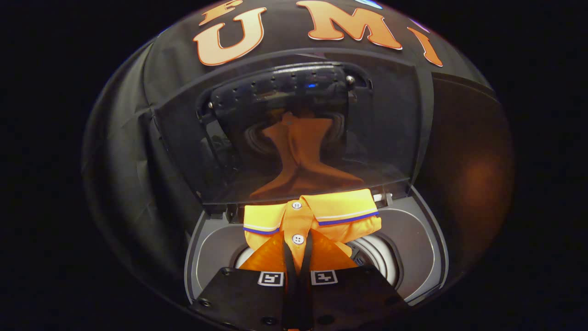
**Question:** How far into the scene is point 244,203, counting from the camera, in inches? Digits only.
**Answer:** 8.1

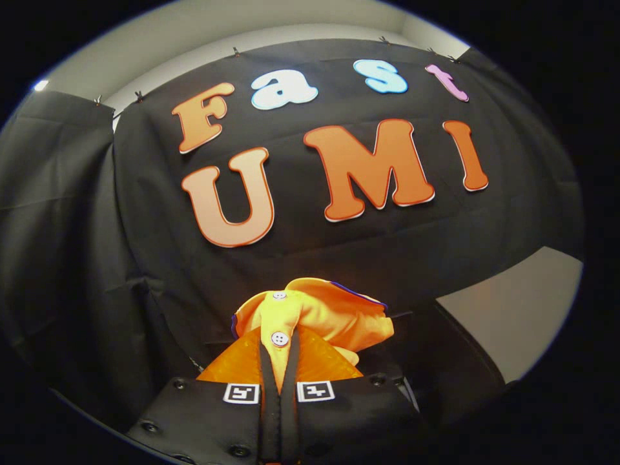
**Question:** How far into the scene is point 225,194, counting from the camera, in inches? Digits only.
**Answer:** 26.4

